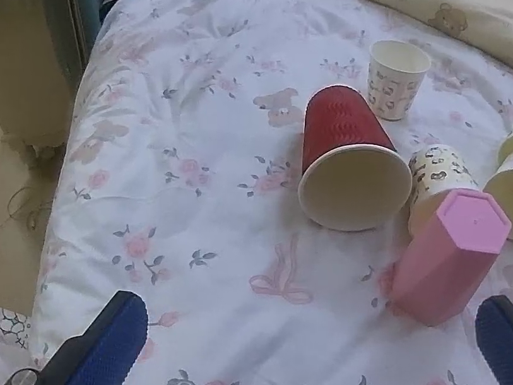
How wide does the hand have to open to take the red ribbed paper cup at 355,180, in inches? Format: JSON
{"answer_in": 3.1}

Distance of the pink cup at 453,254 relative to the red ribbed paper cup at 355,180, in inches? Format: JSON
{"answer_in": 4.0}

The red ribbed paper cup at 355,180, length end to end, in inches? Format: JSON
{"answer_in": 4.6}

